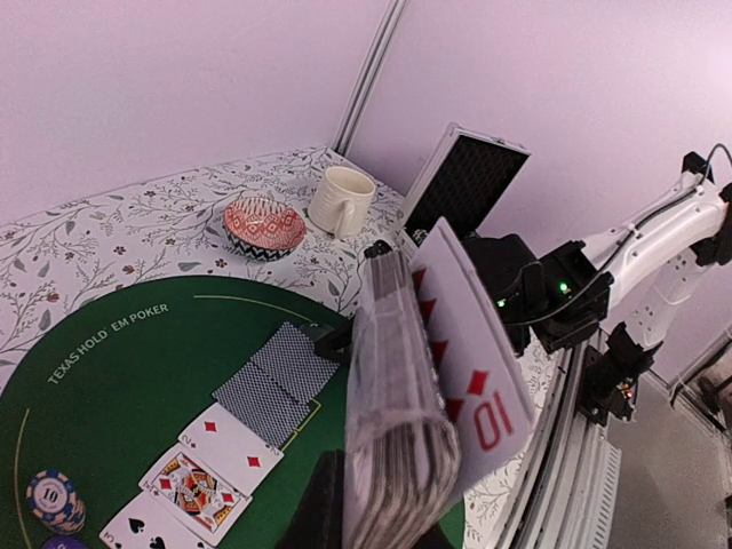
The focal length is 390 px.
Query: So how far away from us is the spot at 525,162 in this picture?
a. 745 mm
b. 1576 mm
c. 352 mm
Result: a
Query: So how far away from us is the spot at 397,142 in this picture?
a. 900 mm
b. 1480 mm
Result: a
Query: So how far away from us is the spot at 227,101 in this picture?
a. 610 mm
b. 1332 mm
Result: a
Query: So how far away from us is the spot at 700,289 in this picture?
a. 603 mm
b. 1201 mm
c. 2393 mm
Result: a
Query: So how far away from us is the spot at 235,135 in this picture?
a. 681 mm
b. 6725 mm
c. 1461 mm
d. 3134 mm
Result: a
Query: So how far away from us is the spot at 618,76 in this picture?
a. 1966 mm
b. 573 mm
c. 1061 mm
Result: b
